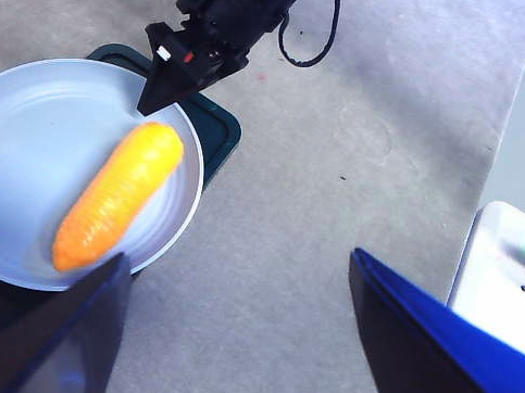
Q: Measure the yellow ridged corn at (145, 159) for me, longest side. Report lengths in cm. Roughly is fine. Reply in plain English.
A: The longest measurement of the yellow ridged corn at (145, 159) is around 14cm.
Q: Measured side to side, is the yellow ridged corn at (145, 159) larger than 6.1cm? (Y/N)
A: N
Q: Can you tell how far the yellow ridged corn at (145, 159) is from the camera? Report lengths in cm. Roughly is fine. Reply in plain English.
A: The z-distance from the camera to the yellow ridged corn at (145, 159) is 39cm.
